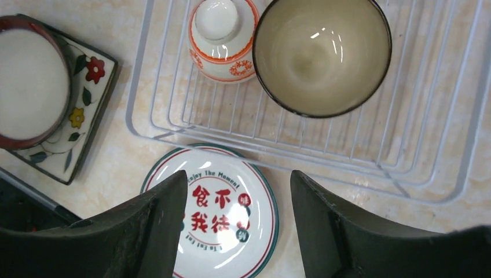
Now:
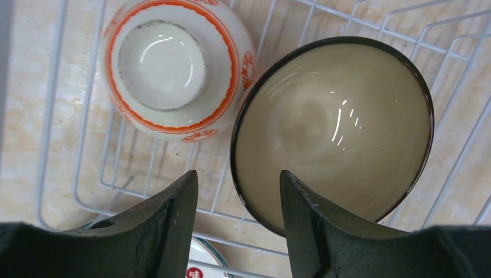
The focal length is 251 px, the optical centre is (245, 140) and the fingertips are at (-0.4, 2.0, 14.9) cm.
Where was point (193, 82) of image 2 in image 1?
[231, 21]
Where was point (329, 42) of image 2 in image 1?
out of view
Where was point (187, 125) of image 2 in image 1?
[231, 56]
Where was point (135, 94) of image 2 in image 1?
[201, 34]
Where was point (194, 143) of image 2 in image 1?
[240, 91]
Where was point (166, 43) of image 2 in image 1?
[217, 5]
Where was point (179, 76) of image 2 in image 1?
[224, 20]
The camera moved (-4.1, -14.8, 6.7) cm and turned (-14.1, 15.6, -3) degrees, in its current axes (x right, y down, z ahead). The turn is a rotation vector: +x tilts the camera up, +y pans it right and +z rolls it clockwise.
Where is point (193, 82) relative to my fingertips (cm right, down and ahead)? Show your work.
In image 1: (231, 21)
Lens distortion: small
Corrected for the turn = (231, 21) rotated by (14.1, -15.6, 3) degrees = (160, -80)
Shift in y = -80 - 82 = -162 px
Pixels from centre = -80 - 140 = -220 px
Depth = (focal length * move down - pixels from centre * move ahead) / shift = (251 * (-14.8) - (-220) * 6.7) / (-162) = (-3714.8 - (-1474)) / (-162) = -2240.8 / (-162) = 13.8 cm
Right of the camera = (x - centre x) * depth / focal length = (193 - 245) * 13.8 / 251 = -2.9 cm
Down from the camera = (y - centre y) * depth / focal length = (82 - 140) * 13.8 / 251 = -3.2 cm
From the fingertips = (right, down, depth) - fingertips = (-2.9, -3.2, 13.8) - (-0.4, 2.0, 14.9) = (-2.5, -5.2, -1.1) cm
Between the fingers? no
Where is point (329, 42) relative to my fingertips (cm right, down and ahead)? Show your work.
In image 1: out of view, so can't triangulate
Estimated depth ~ 13.4 cm
Right of the camera = (x - centre x) * depth / focal length = (329 - 245) * 13.4 / 251 = 4.5 cm
Down from the camera = (y - centre y) * depth / focal length = (42 - 140) * 13.4 / 251 = -5.2 cm
From the fingertips = (right, down, depth) - fingertips = (4.5, -5.2, 13.4) - (-0.4, 2.0, 14.9) = (4.9, -7.2, -1.5) cm
Between the fingers? no
